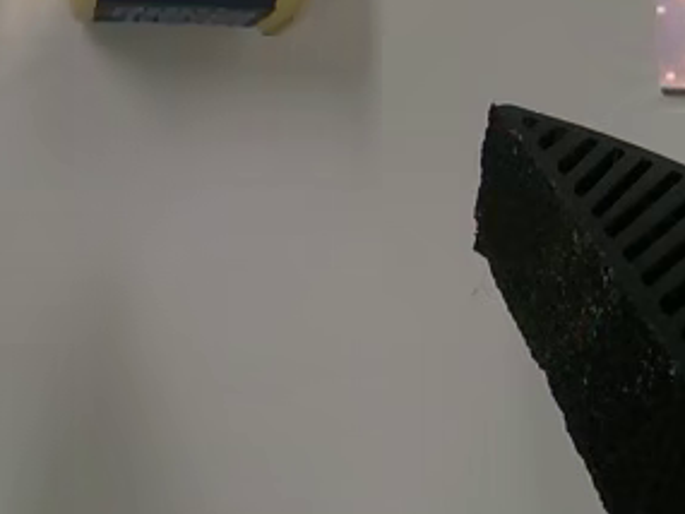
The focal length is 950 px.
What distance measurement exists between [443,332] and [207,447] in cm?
7.4

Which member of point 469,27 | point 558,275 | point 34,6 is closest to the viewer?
point 558,275

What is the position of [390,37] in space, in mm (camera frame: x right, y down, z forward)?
(13, -62, 265)

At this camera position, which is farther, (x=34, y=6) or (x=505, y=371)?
(x=505, y=371)

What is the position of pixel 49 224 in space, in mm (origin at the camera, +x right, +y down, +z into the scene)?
(-74, -8, 234)

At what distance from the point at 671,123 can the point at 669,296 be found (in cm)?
23.0

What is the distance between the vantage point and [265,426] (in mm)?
259

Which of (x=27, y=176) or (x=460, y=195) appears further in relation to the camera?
(x=460, y=195)

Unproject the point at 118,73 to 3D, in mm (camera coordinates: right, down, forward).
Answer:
(-58, -48, 237)

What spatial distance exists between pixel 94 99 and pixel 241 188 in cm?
4.6

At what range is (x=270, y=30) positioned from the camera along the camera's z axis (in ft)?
0.72

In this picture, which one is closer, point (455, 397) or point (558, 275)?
point (558, 275)

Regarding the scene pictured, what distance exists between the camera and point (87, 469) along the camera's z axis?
0.794 ft

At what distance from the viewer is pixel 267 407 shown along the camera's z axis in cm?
25.9

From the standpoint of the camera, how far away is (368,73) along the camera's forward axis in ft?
0.86

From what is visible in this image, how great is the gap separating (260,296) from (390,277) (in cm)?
3.8

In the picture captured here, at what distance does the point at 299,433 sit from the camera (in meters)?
0.26

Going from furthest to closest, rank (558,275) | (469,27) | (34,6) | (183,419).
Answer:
(469,27) > (183,419) > (34,6) > (558,275)

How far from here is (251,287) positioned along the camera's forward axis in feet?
0.84

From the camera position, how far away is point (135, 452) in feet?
0.81

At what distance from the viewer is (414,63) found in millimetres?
269

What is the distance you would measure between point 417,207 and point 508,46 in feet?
0.18
